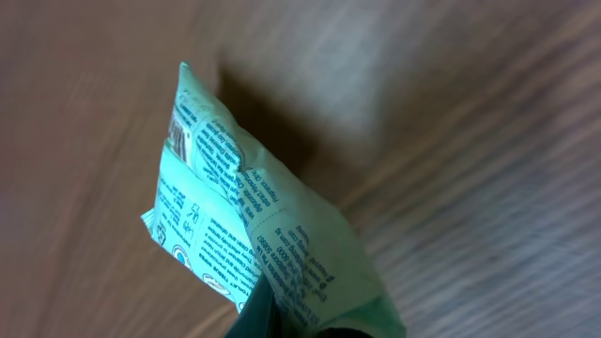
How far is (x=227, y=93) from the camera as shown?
15.4 cm

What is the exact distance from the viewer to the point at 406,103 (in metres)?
0.132

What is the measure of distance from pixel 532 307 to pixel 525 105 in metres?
0.093

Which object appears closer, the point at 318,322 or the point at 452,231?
the point at 318,322

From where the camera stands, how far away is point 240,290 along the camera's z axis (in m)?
0.099

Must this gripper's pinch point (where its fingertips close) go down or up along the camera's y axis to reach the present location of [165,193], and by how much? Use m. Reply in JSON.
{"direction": "up", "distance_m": 0.025}

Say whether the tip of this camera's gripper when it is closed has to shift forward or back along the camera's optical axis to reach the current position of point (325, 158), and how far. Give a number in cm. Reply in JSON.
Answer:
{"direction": "forward", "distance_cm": 5.4}

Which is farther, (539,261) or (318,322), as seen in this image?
(539,261)

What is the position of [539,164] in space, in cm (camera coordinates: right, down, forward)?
(9.9, -0.1, 12.4)

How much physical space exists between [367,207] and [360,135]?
0.035 meters

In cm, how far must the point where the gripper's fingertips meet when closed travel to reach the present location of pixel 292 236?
2.7

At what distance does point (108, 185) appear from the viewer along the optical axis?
0.632 feet

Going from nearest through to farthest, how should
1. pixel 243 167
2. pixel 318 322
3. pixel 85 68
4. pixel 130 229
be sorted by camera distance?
pixel 318 322
pixel 243 167
pixel 85 68
pixel 130 229

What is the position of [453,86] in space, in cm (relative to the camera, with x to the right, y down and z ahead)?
(6.4, -3.3, 12.5)

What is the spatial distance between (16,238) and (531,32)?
13.61 inches

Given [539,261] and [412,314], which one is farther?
[412,314]

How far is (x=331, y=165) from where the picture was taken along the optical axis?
14.9 cm

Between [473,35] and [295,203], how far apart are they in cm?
10.0

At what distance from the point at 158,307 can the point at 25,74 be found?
0.565ft

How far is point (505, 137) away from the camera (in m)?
0.125

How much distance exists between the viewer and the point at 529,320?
0.142m

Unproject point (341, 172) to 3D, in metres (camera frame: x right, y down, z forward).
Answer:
(0.021, 0.002, 0.148)

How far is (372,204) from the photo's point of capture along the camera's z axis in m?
0.148

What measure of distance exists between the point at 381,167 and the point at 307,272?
8.4 centimetres

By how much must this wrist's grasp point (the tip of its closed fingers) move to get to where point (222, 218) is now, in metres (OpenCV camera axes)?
(-0.025, -0.018, 0.005)

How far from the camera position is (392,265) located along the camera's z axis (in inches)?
6.04

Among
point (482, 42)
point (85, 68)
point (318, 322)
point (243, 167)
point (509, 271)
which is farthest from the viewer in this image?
point (85, 68)
